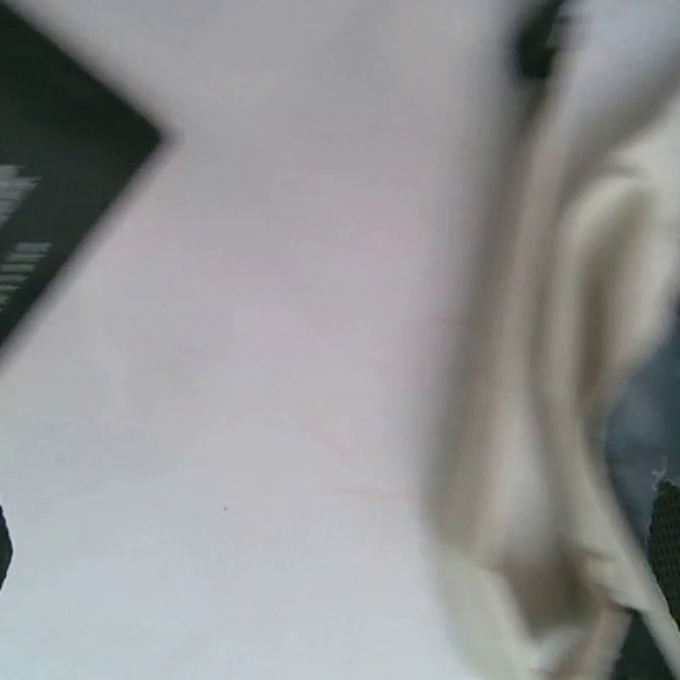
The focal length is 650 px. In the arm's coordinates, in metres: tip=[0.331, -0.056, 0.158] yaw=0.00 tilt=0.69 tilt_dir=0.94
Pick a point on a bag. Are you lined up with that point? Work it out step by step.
Bag: at (581, 388)
Where the gripper would land if lowered straight down: (143, 422)
Offset right in the image ≈ 0.168 m
Offset up in the image ≈ 0.006 m
Image right, in the arm's axes = (cos(yaw), sin(yaw)) = (cos(0.00), sin(0.00)) = (1.000, 0.000)
Image up, in the arm's axes = (-sin(yaw), cos(yaw)) = (0.000, 1.000)
Move = offset right × image right + offset up × image up = 0.168 × (1.000, 0.000) + 0.006 × (0.000, 1.000) = (0.168, 0.006) m
Target = tip + move = (0.331, -0.056) + (0.168, 0.006) = (0.499, -0.050) m
Length of the move = √(0.168² + 0.006²) = 0.168 m
Lined up (within 0.02 m)? 0.168 ≥ 0.02, so no
